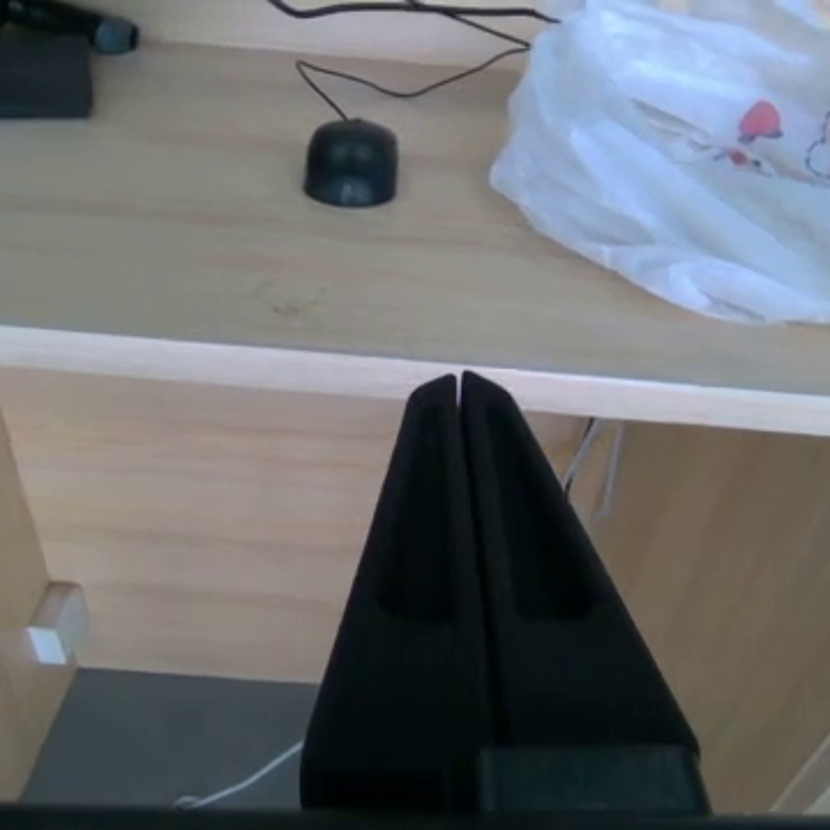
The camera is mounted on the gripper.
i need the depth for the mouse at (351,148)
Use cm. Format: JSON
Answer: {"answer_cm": 39.7}
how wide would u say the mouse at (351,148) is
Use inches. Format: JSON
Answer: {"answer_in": 1.9}
